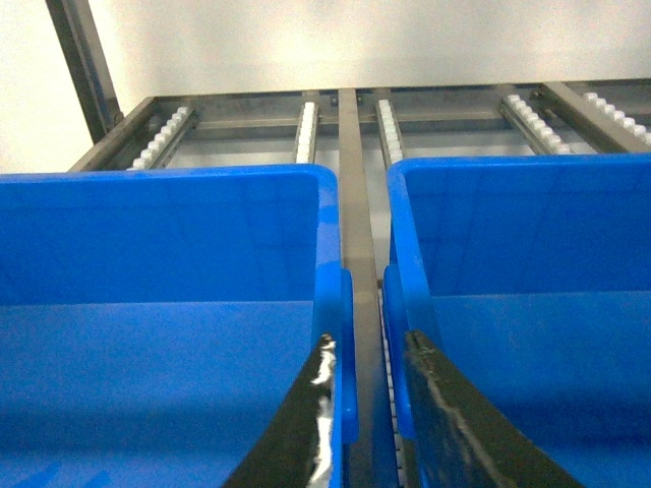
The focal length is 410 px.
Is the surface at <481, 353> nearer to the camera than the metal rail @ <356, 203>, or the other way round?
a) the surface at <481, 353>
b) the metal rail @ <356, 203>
a
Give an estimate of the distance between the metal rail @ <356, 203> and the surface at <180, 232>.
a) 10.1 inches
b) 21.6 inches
a
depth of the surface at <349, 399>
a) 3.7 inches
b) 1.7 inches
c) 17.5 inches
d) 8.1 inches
d
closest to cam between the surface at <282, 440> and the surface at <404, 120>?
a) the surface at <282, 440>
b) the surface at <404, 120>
a
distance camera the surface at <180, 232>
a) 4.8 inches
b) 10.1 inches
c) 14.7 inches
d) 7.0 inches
c
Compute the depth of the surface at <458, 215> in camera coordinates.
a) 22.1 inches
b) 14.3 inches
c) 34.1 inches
b
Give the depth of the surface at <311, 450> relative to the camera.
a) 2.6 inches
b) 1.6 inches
a
